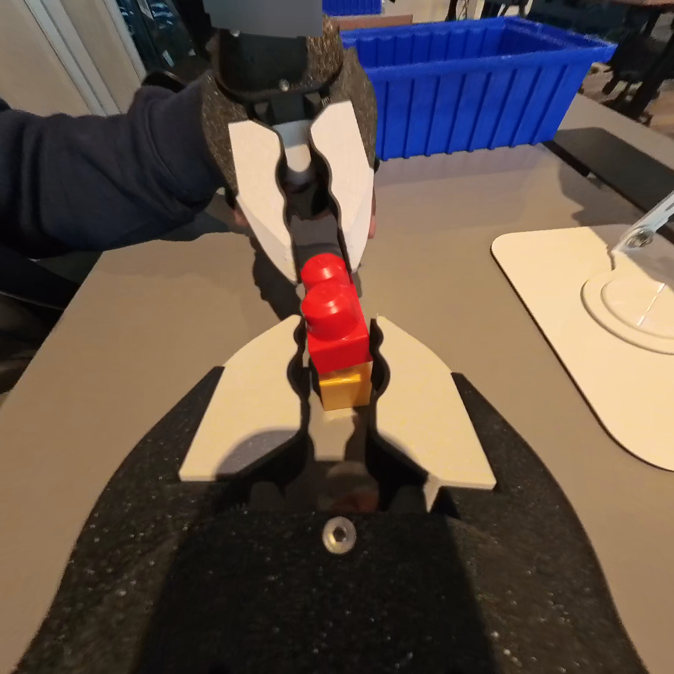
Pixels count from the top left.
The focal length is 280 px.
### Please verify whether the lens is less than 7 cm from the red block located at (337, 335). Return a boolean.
false

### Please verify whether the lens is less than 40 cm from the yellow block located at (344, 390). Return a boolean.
true

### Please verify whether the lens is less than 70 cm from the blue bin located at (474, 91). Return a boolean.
true

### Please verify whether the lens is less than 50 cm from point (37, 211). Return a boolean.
true

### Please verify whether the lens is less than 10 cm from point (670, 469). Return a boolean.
false

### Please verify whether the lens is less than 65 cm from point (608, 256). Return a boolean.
true

